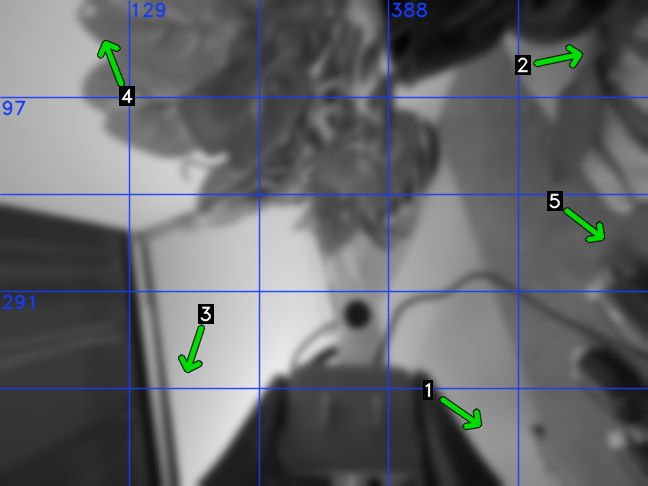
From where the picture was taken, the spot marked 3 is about 84.9 centimetres away.
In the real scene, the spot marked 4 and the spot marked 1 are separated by 85.0 centimetres, point to point.
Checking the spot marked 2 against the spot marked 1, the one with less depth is the spot marked 2.
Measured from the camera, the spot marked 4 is 9.4 centimetres away.
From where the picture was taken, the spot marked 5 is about 26.0 centimetres away.
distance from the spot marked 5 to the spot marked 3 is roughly 97.3 centimetres
